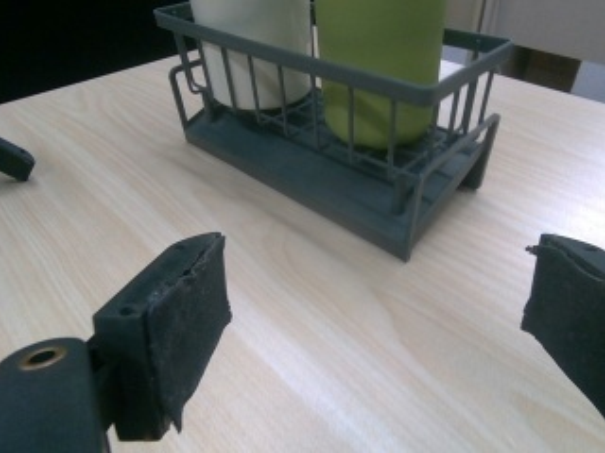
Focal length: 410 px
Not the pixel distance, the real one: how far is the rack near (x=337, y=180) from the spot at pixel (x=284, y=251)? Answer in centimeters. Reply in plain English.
Looks like 6.1 centimeters.
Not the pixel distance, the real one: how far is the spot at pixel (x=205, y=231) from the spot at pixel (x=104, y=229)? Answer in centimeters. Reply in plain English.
Looks like 6.8 centimeters.
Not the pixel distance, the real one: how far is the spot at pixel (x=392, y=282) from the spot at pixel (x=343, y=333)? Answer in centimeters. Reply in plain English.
Looks like 4.4 centimeters.
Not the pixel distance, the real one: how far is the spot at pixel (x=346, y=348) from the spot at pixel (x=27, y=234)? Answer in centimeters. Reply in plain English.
Looks like 22.7 centimeters.
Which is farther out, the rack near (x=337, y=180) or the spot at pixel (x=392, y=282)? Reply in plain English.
My answer is the rack near (x=337, y=180).
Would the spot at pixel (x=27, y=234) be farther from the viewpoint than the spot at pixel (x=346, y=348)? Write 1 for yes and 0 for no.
1
